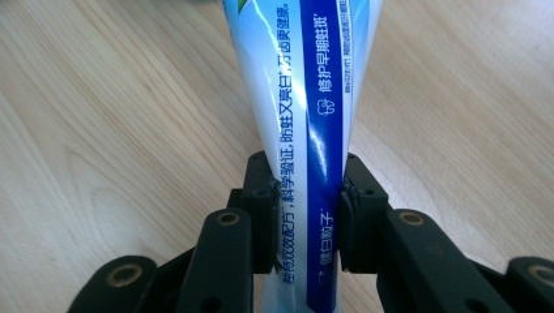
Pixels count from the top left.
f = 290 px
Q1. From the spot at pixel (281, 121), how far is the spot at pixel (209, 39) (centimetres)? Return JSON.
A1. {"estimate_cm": 11.7}

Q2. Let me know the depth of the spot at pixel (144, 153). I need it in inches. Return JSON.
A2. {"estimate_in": 6.2}

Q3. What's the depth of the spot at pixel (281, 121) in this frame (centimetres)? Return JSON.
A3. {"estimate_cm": 7.9}

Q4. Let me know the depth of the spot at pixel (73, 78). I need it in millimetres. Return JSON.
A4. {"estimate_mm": 168}

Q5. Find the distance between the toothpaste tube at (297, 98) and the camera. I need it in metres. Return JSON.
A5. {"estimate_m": 0.077}

